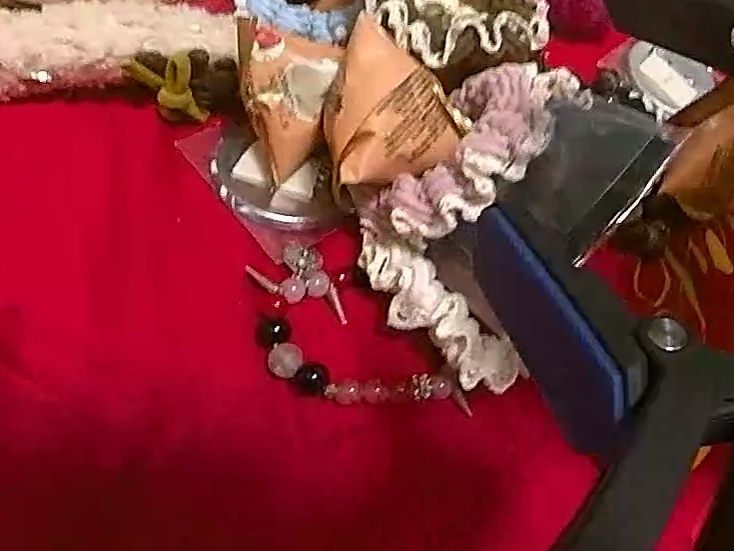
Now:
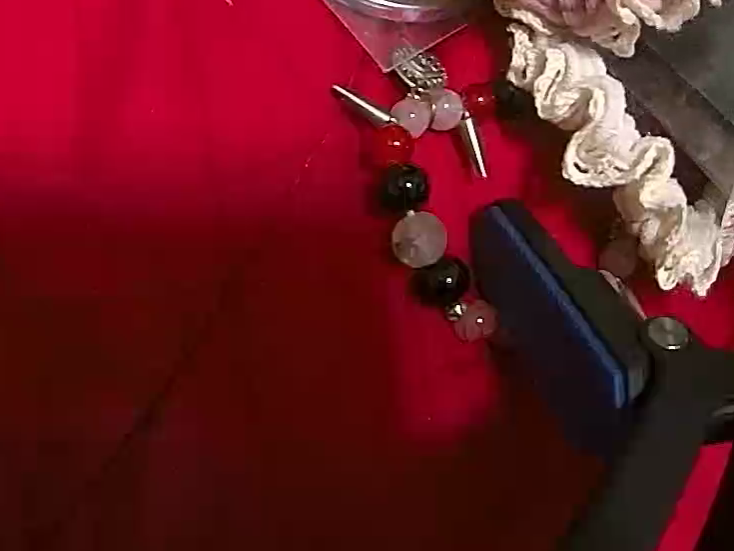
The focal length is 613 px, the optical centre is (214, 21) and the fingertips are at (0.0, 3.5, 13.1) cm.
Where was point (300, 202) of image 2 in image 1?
[223, 346]
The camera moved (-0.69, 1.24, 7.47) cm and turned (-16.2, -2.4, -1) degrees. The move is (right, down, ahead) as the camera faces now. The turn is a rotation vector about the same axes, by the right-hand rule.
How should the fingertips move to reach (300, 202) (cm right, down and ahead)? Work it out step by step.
Same point in image 1: (223, 346)
Lens distortion: significant, but it mostly cancels in the depth
Without the rotation = (223, 346) rotated by (16.2, 2.4, 1) degrees = (243, 149)
Shift in x = 243 - 300 = -57 px
Pixels from centre = 243 - 214 = 29 px
Depth = (focal length * move right - pixels from centre * move ahead) / shift = (613 * (-0.69) - 29 * 7.47) / (-57) = (-422.97 - 216.63) / (-57) = -639.6 / (-57) = 11.2 cm
Right of the camera = (x - centre x) * depth / focal length = (300 - 214) * 11.2 / 613 = 1.6 cm
Down from the camera = (y - centre y) * depth / focal length = (202 - 21) * 11.2 / 613 = 3.3 cm
From the fingertips = (right, down, depth) - fingertips = (1.6, 3.3, 11.2) - (0.0, 3.5, 13.1) = (1.6, -0.2, -1.9) cm
Between the fingers? yes
